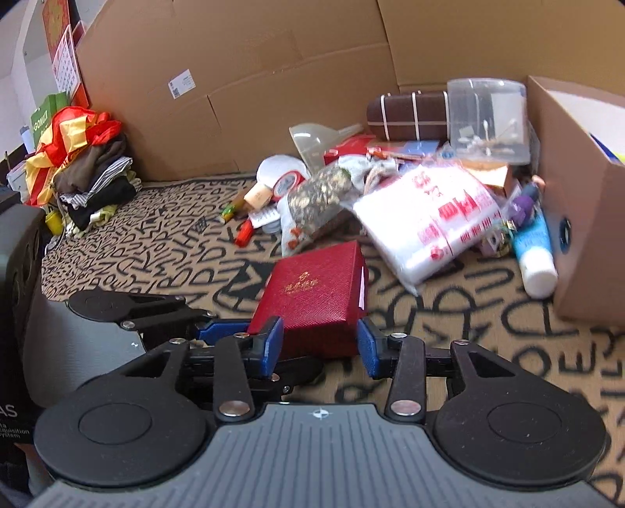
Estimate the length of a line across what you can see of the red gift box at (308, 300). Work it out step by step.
True span ≈ 7.1 cm
Edge pixels: (260, 300), (365, 300)
Span in pixels = 365 − 260 = 105 px
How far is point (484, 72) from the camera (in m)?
0.269
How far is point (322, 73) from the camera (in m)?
0.367
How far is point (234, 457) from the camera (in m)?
0.040
